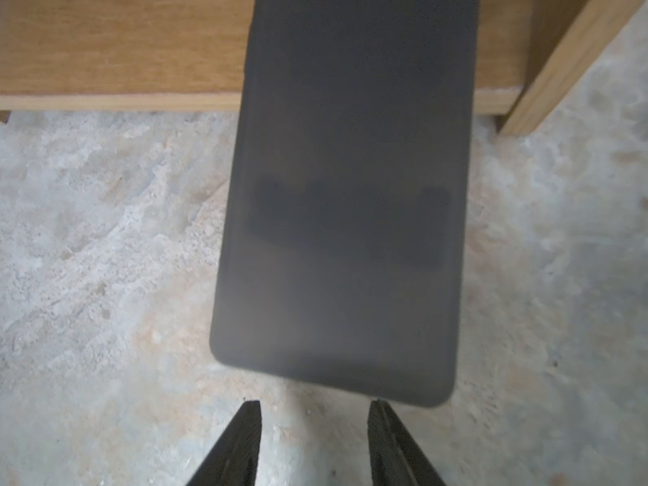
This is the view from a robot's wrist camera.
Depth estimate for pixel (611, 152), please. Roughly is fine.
11 centimetres
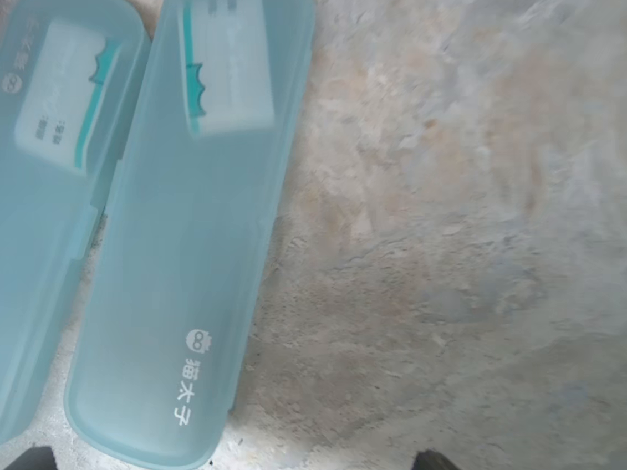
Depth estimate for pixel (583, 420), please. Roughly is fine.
19 centimetres
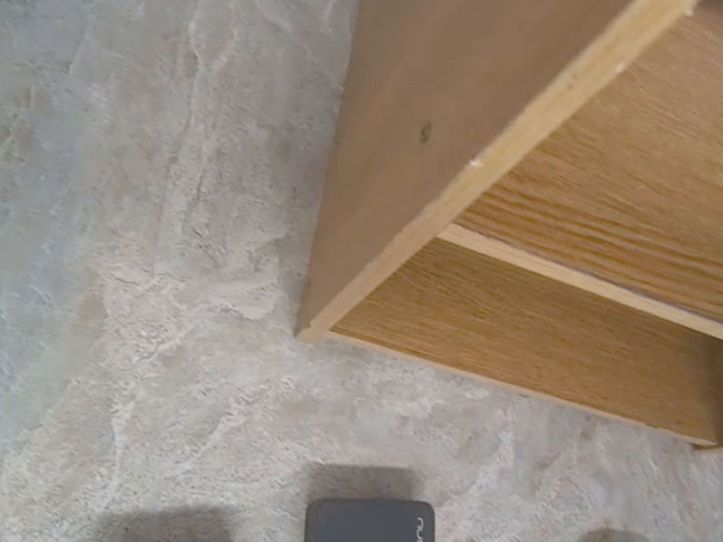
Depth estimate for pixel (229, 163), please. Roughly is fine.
37 centimetres
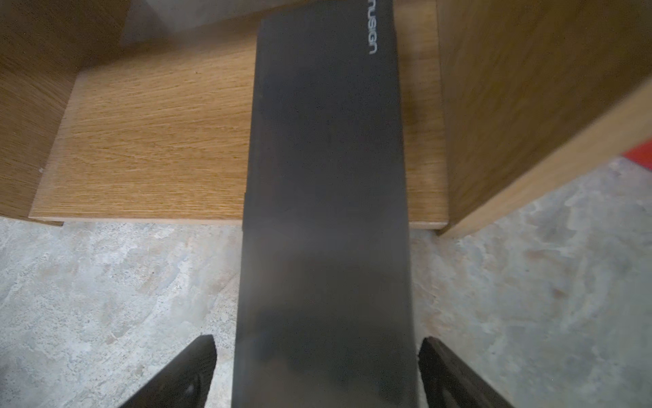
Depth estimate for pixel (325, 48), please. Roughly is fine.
12 centimetres
